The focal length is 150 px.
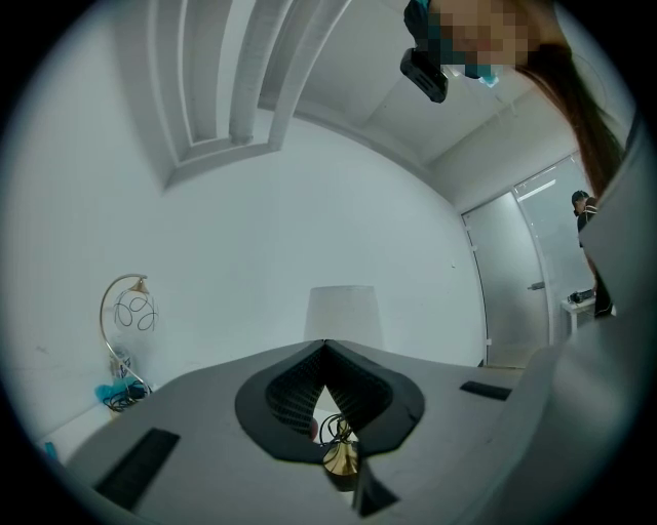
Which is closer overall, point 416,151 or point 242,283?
point 242,283

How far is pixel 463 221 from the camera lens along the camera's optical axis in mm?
2041

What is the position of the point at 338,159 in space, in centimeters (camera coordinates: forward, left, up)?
(100.5, -5.9, 76.1)

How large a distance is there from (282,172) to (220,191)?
34.5 centimetres

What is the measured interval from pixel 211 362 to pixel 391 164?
1993mm

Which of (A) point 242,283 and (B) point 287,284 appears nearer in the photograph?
(A) point 242,283

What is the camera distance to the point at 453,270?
4.542 ft

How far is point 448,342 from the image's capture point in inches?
41.39

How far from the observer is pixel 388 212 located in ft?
3.548

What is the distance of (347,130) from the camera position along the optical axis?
4.960ft

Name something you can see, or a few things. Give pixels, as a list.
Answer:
- shade (341, 317)

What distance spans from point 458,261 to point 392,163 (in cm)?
134.7

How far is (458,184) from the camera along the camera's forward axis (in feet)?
6.745

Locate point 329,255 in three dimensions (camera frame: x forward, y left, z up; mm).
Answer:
(752, 6, 37)

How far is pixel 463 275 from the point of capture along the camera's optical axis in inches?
59.79

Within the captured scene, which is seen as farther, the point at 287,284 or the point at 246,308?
the point at 287,284

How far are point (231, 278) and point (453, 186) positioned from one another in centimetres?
332.2

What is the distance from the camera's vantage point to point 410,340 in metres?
0.851
